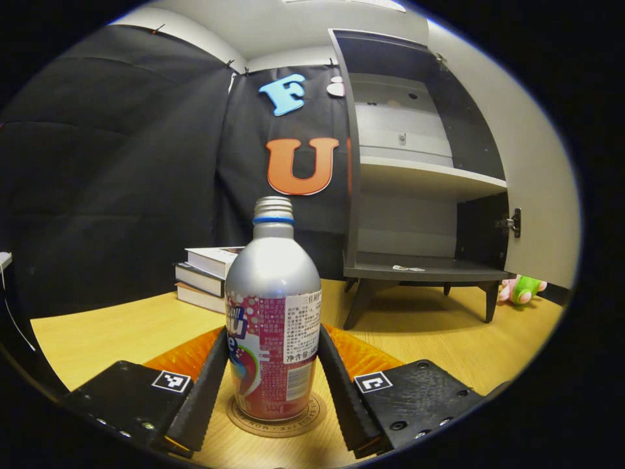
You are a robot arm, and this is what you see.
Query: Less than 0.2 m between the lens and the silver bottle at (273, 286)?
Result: Yes
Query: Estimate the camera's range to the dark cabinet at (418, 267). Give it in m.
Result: Somewhere near 0.350 m.
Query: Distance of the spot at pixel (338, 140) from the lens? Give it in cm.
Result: That's 79.4 cm.
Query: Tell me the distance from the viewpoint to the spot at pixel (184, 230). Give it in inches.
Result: Somewhere near 28.0 in.
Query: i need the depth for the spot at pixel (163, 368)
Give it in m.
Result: Roughly 0.061 m from the viewpoint.
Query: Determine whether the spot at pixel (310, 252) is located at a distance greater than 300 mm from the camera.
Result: Yes
